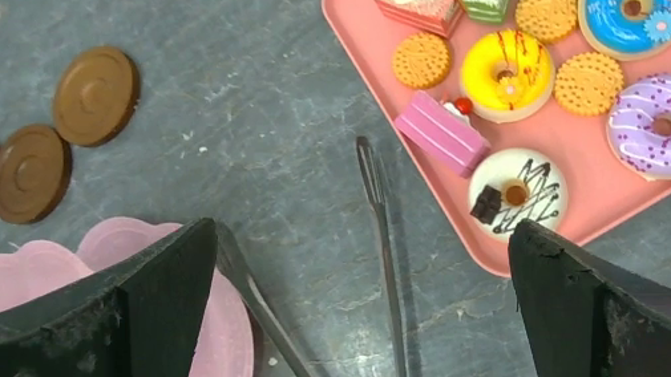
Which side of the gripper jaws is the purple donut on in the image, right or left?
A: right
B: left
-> A
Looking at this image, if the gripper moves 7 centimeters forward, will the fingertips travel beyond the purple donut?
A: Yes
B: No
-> B
